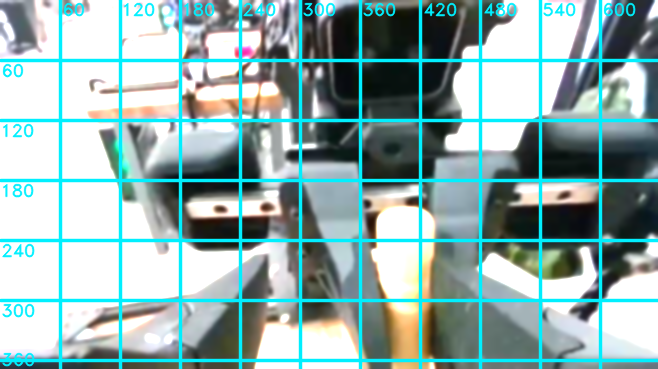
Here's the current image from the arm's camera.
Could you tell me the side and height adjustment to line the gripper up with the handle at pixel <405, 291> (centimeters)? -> 1.6 cm right; 0.5 cm down
